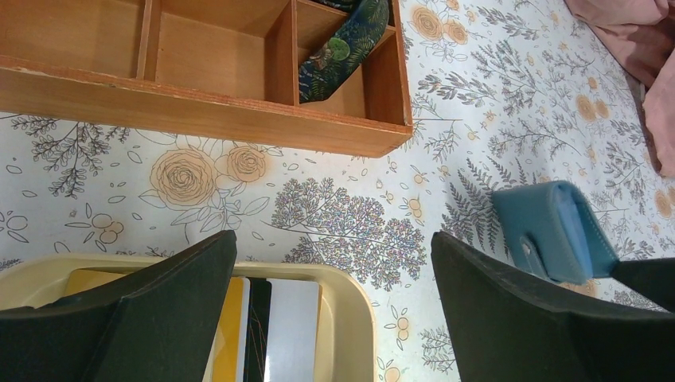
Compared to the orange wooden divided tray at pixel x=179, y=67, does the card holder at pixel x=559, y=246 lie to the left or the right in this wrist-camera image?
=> Right
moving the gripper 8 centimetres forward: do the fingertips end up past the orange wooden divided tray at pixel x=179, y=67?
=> No
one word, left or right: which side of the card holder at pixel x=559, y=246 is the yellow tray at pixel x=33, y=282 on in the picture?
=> Left
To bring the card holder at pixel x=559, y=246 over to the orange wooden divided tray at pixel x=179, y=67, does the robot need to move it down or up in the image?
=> Up
